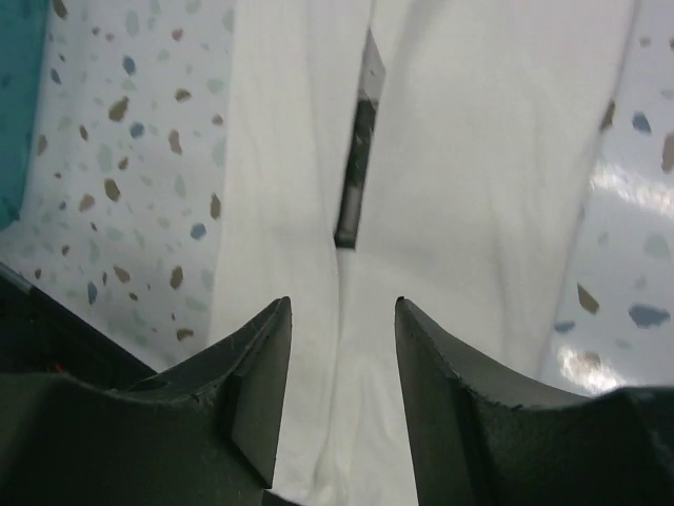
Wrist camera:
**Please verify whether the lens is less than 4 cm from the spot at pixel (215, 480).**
No

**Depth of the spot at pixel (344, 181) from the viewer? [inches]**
10.9 in

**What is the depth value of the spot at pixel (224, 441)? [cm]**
7.0 cm

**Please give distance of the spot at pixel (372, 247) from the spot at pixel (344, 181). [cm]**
4.7 cm

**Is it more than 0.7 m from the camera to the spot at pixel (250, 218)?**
No

